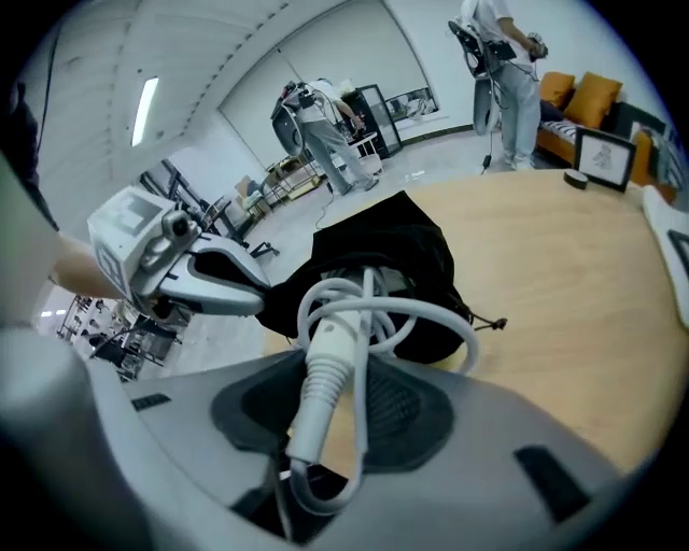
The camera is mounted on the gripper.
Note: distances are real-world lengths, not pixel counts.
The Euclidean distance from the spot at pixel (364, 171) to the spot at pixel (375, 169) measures 26 centimetres.
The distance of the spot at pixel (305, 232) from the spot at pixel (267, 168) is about 241 centimetres.
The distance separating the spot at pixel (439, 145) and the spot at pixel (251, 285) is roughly 254 centimetres.
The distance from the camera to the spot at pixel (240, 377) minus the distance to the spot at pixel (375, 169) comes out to -165 centimetres.
